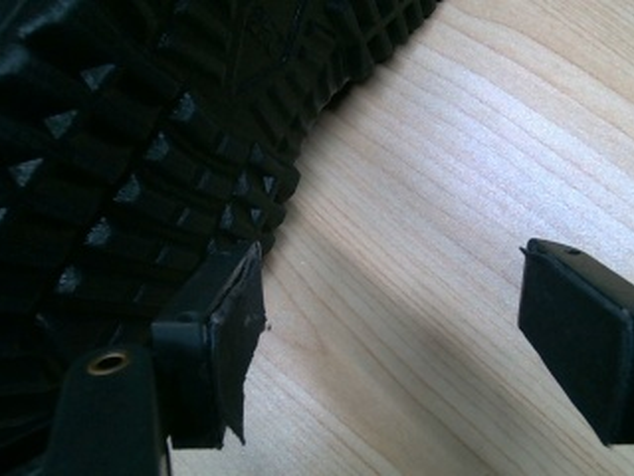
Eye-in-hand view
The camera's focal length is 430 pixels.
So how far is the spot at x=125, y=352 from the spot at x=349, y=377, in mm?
Taking depth into account, the spot at x=125, y=352 and the spot at x=349, y=377 are 82 mm apart.

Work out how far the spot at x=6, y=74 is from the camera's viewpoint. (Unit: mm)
From where the picture was taken, the spot at x=6, y=74 is about 65 mm away.

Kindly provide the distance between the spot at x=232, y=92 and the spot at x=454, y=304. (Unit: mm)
distance from the spot at x=232, y=92 to the spot at x=454, y=304 is roughly 88 mm

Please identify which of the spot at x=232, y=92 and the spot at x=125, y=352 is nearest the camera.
Weighing the spot at x=232, y=92 against the spot at x=125, y=352 for camera distance, the nearer is the spot at x=125, y=352.

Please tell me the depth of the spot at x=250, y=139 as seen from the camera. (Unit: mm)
Measured from the camera, the spot at x=250, y=139 is 111 mm away.

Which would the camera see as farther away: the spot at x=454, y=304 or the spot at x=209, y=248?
When the spot at x=454, y=304 and the spot at x=209, y=248 are compared by camera distance, the farther is the spot at x=454, y=304.

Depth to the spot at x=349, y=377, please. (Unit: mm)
The z-distance from the camera to the spot at x=349, y=377 is 133 mm.

